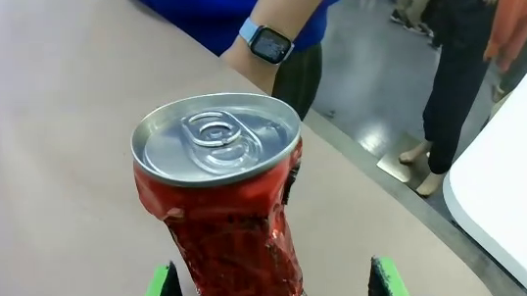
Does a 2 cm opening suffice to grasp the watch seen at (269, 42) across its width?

nope

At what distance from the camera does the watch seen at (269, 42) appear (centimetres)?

Looks like 35.5 cm.

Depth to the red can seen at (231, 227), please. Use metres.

Roughly 0.106 m.

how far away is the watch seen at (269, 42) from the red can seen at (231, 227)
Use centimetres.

That's roughly 29.4 cm.

